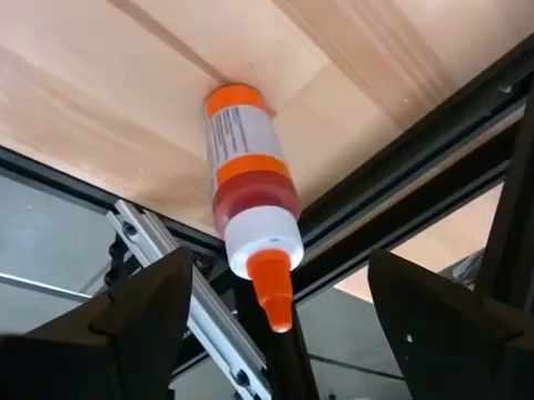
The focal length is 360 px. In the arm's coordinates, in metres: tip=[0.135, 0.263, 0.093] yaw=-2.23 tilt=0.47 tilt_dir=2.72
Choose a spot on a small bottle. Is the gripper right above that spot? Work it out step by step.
Small bottle: at (256, 205)
Where the gripper would land: (261, 161)
Offset right in the picture ≈ -0.004 m
Offset up in the picture ≈ -0.006 m
Picture right, in the arm's axes = (cos(yaw), sin(yaw)) = (cos(-2.23), sin(-2.23)) = (-0.612, -0.790)
Picture up, in the arm's axes = (-sin(yaw), cos(yaw)) = (0.790, -0.612)
Move = offset right × picture right + offset up × picture up = -0.004 × (-0.612, -0.790) + (-0.006) × (0.790, -0.612) = (-0.002, 0.007) m
New position = tip + move = (0.135, 0.263) + (-0.002, 0.007) = (0.133, 0.270) m
Length of the move = √((-0.002)² + 0.007²) = 0.007 m
Lined up (within 0.02 m)? 0.007 < 0.02, so yes
